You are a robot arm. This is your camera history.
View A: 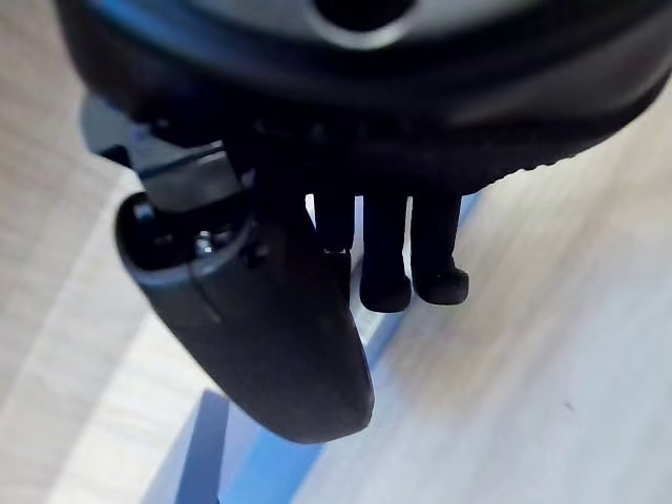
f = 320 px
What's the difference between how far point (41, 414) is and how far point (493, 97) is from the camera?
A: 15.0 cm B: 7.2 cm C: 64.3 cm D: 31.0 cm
D: 31.0 cm

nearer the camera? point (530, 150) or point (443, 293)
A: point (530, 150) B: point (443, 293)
A: point (530, 150)

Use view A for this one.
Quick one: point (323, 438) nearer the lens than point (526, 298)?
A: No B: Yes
B: Yes

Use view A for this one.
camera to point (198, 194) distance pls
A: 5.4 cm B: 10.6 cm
A: 5.4 cm

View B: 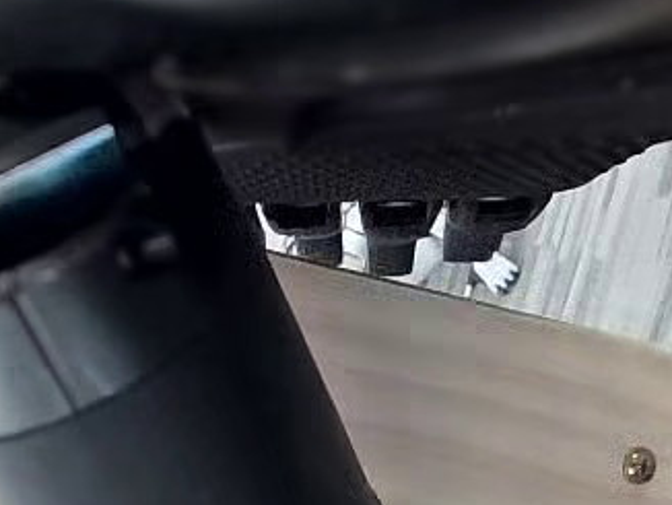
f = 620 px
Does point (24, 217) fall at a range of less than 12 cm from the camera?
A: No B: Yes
B: Yes

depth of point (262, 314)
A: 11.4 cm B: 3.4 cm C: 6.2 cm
C: 6.2 cm

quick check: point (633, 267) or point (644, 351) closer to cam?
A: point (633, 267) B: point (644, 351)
B: point (644, 351)

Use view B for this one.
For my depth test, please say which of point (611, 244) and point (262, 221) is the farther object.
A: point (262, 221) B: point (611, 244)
B: point (611, 244)

